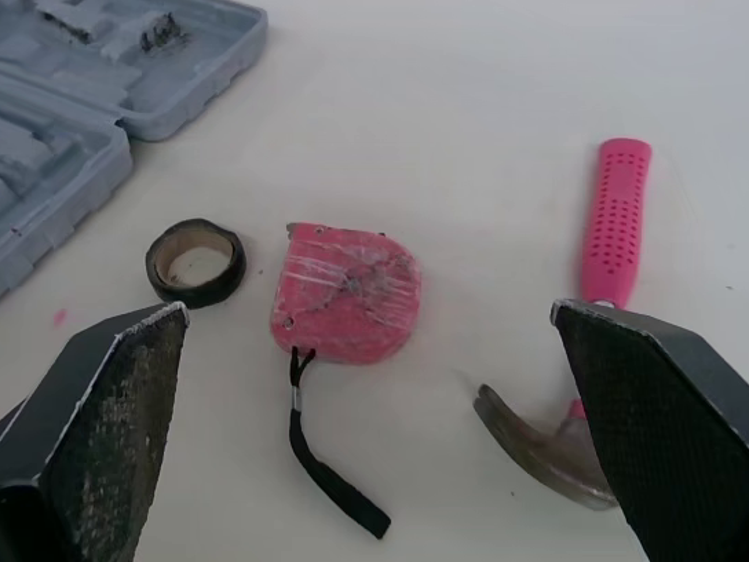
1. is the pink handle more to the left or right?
right
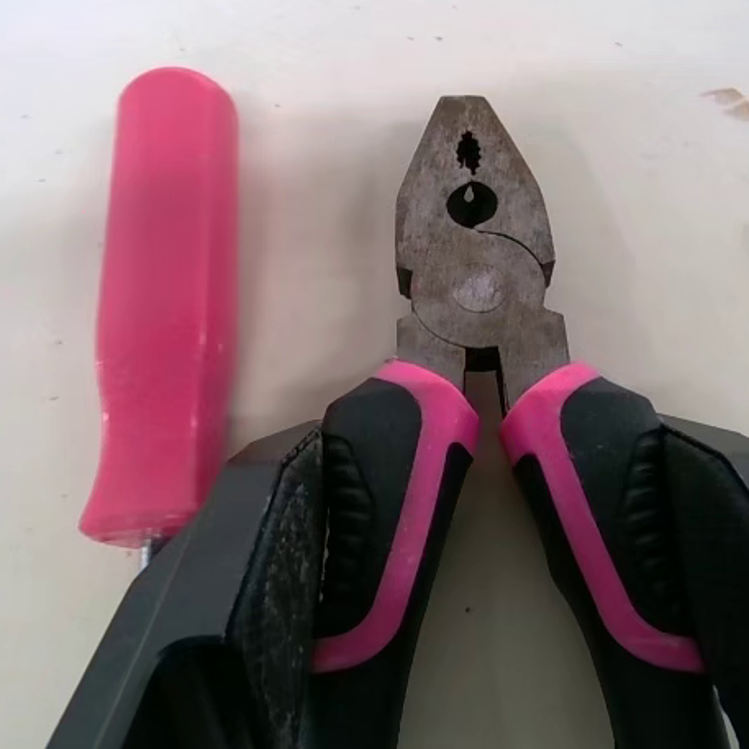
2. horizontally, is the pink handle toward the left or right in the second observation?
left
